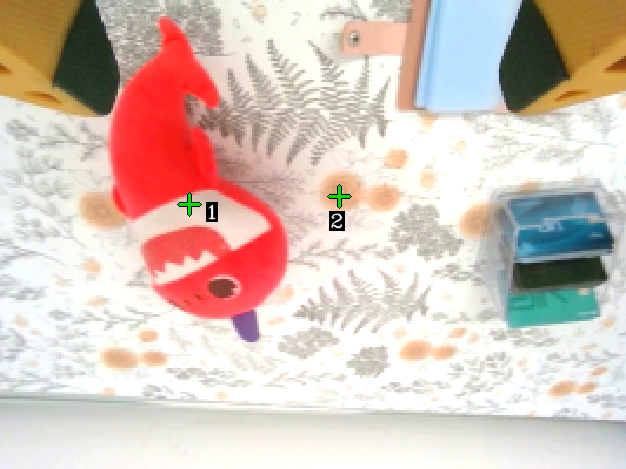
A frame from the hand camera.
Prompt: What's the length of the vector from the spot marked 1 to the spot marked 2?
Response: 144 mm

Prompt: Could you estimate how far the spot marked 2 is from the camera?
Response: 359 mm

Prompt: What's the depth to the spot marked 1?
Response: 269 mm

